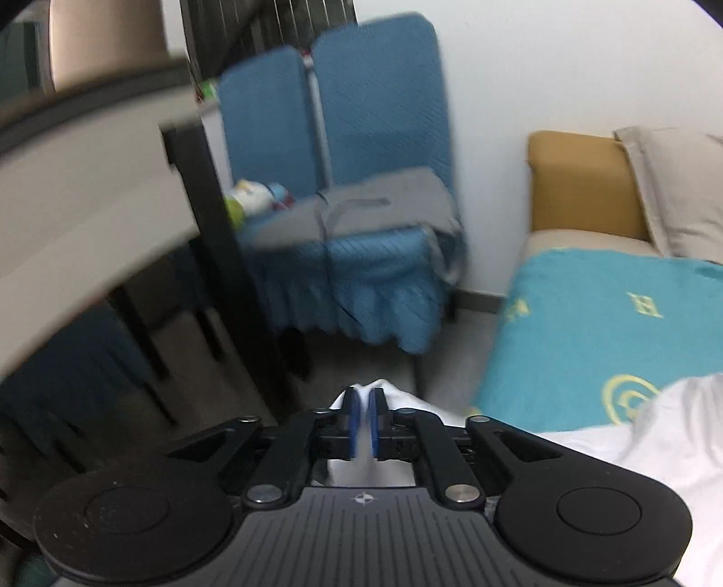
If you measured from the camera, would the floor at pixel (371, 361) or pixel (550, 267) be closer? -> pixel (550, 267)
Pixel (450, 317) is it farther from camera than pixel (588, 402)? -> Yes
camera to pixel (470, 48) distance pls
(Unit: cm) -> 57.9
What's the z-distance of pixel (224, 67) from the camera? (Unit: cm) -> 100.5
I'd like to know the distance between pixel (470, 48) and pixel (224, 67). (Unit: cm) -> 100.7
